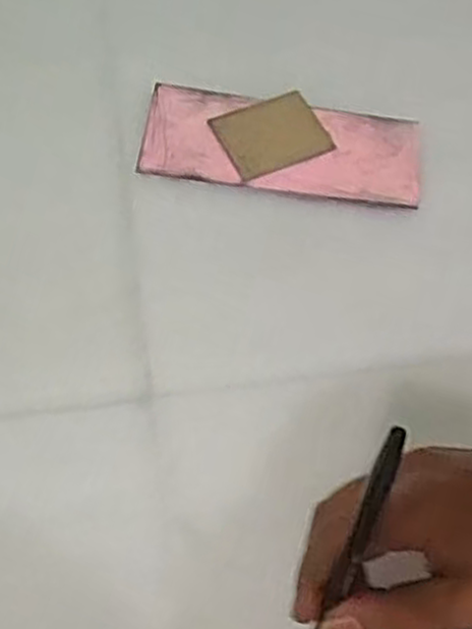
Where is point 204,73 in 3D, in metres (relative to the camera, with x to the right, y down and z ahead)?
(-0.023, -0.175, 0.564)

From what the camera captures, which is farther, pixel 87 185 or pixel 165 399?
pixel 87 185

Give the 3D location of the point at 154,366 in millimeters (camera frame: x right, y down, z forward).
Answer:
(-48, 31, 457)

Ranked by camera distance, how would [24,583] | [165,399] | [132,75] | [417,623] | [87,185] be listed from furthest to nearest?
[132,75] → [87,185] → [165,399] → [24,583] → [417,623]

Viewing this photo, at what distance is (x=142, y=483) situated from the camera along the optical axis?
0.425m

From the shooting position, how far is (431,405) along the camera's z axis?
0.462 meters

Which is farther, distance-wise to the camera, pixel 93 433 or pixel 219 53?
pixel 219 53

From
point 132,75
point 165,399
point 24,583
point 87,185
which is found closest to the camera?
point 24,583

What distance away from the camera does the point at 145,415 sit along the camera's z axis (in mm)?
444

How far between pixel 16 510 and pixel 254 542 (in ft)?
0.421

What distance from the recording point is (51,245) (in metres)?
0.485

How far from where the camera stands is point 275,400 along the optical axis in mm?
457

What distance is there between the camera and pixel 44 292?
47.1 cm

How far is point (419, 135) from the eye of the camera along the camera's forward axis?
0.540 meters

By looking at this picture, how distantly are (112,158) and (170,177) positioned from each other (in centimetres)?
4.1

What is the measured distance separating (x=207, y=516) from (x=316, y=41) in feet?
1.189

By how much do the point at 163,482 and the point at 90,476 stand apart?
0.040m

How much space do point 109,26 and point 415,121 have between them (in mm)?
234

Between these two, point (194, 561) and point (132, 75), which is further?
point (132, 75)

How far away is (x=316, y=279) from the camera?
491 millimetres

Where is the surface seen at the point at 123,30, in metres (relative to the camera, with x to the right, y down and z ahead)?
(-0.084, -0.211, 0.573)

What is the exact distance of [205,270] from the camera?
0.486 meters

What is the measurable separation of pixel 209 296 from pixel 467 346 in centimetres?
15.9
